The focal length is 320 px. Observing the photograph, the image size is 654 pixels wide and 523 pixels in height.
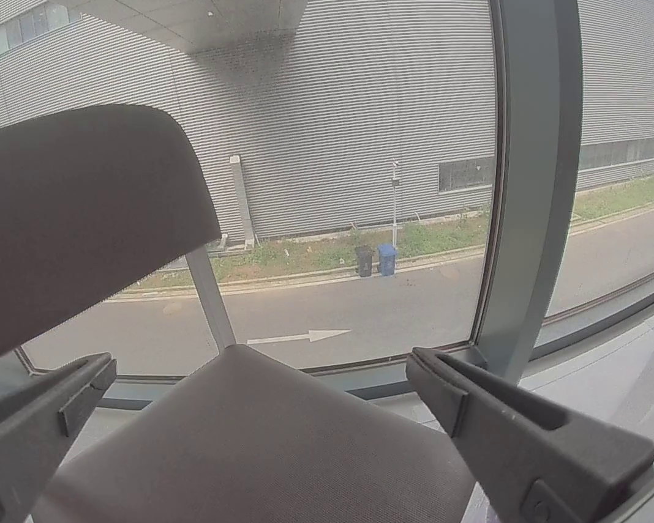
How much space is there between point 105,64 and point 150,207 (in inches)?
15.59

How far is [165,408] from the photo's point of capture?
367 mm

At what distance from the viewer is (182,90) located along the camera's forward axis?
1.600 ft

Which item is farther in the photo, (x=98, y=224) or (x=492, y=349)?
(x=492, y=349)

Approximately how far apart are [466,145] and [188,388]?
2.208 feet

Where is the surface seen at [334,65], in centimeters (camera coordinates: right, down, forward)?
(2.6, -35.0, 51.1)

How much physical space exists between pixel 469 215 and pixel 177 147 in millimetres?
642

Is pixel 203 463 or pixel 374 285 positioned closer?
pixel 203 463

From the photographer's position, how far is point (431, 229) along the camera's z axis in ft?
2.38

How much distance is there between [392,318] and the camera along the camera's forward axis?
848 millimetres

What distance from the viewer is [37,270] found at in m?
0.22

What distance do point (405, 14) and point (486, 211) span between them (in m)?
0.46

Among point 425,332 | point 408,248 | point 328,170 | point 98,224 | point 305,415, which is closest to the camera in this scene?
point 98,224

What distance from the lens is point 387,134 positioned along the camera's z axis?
59.4cm

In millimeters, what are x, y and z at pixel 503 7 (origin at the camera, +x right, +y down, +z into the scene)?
(372, -460, 469)

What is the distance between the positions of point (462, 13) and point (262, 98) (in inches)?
16.96

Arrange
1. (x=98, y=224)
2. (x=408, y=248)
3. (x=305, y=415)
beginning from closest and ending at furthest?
(x=98, y=224) → (x=305, y=415) → (x=408, y=248)

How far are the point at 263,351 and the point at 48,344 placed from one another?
0.70 meters

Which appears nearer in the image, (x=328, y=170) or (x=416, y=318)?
(x=328, y=170)

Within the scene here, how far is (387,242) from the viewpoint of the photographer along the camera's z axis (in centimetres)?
72.5

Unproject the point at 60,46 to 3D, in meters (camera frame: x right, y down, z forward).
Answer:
(-0.511, -0.414, 0.386)

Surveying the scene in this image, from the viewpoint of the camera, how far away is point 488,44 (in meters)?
0.53

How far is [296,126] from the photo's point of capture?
1.839 feet
